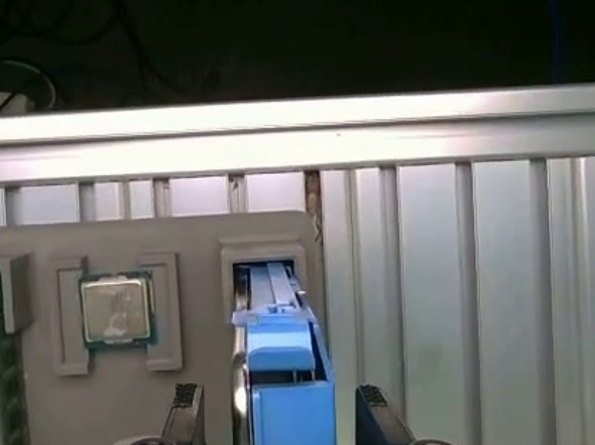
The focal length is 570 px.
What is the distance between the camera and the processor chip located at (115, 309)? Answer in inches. 11.1 inches
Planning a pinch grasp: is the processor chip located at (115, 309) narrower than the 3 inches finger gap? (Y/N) Y
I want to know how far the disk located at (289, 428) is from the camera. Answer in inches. 5.6 inches
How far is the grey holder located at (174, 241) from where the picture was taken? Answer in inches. 11.5 inches
